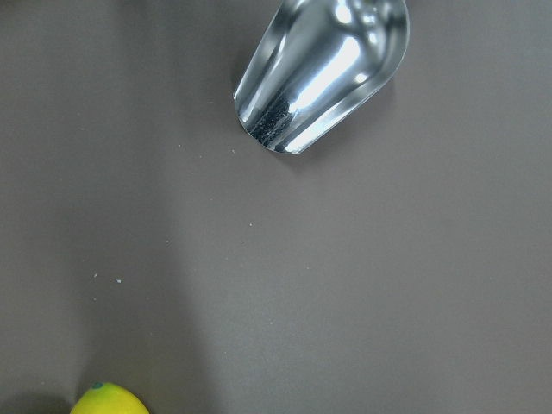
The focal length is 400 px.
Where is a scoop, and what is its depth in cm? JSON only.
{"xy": [323, 69], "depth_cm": 31.3}
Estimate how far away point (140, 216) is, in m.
0.332
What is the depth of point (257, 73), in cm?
30.9
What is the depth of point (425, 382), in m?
0.360
